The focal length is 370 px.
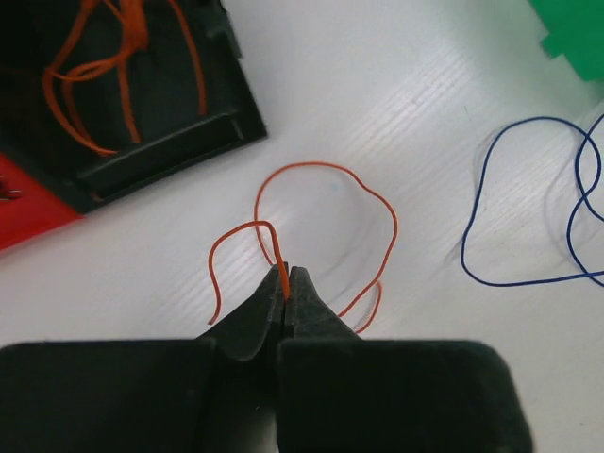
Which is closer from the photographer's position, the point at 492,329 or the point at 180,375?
the point at 180,375

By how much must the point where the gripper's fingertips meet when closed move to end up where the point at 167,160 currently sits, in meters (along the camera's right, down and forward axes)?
(-0.070, -0.056, 0.055)

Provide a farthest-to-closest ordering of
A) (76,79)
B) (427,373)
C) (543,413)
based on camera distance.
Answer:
(543,413), (76,79), (427,373)

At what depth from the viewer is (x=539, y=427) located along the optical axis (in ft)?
0.83

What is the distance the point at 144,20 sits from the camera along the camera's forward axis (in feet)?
0.76

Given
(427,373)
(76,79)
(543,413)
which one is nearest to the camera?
(427,373)

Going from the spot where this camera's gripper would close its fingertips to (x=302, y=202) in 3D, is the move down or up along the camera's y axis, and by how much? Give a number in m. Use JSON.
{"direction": "up", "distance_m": 0.036}

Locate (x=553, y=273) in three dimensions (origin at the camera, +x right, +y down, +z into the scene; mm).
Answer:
(167, 28, 245)

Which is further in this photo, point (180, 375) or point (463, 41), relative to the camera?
point (463, 41)

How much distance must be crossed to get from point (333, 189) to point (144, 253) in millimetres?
133

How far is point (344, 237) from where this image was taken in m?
0.24

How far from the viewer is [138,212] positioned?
0.804 ft

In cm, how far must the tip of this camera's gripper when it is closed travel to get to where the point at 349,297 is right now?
10.8

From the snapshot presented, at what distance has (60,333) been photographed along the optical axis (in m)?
0.25

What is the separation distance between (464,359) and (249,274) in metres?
0.22

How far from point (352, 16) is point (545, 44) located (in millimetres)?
123

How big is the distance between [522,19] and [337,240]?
0.608 ft

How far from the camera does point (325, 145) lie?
24.1 cm

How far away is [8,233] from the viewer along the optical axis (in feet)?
0.68

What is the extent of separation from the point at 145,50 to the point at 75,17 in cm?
4.9

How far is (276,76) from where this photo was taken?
0.784 ft

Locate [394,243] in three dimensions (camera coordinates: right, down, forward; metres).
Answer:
(0.060, 0.008, 0.245)

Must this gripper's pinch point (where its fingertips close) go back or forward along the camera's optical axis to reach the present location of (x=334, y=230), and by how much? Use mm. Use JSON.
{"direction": "forward", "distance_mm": 95}

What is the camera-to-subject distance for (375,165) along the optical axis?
0.794ft

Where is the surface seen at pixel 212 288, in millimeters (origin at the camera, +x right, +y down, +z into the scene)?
(-62, 38, 248)

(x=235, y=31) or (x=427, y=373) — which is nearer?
(x=427, y=373)

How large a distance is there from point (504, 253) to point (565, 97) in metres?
0.11
